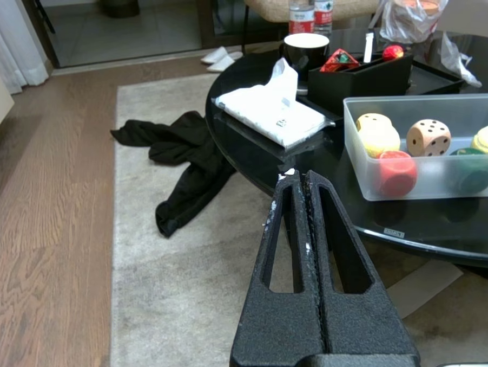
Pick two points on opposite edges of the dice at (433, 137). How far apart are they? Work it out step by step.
Actual size ≈ 6.3 cm
Endpoints: (407, 137), (450, 137)
Apparent size = 450 − 407 = 43 px
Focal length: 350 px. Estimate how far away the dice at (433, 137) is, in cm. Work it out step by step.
Distance from the camera = focal length × actual size / apparent size = 350 × 6.3 / 43 = 51.3 cm
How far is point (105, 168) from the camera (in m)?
1.275
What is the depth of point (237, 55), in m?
2.101
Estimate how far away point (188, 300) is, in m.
0.856
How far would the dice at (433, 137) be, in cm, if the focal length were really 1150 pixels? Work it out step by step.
Distance from the camera = focal length × actual size / apparent size = 1150 × 6.3 / 43 = 168.5 cm
